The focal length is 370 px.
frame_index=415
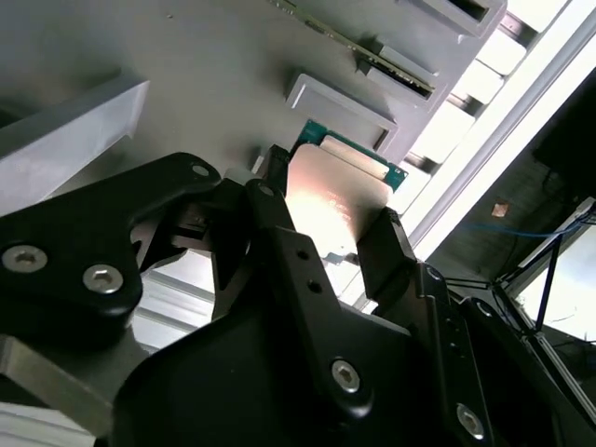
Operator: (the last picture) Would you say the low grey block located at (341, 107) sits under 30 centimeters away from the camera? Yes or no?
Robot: Yes
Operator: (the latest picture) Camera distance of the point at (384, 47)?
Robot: 15.8 centimeters
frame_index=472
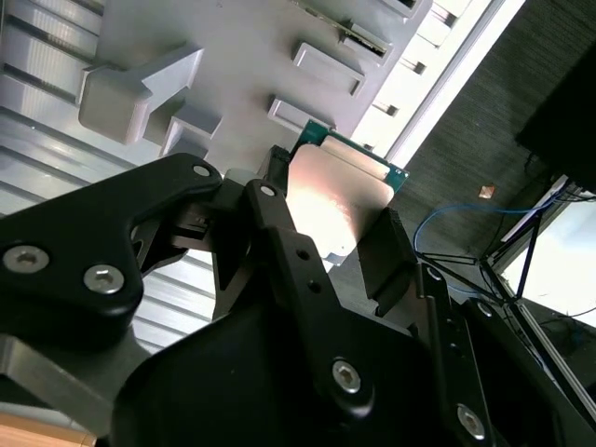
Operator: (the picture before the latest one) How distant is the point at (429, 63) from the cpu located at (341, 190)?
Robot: 9.0 centimeters
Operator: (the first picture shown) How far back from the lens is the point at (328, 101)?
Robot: 18.3 centimeters
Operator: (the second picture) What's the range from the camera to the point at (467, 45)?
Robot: 29.2 centimeters
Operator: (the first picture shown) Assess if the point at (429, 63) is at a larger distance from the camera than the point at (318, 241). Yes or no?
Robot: Yes
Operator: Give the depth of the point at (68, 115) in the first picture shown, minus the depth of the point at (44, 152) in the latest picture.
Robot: -21.0 centimeters
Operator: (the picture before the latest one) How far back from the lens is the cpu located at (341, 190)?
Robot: 14.7 centimeters
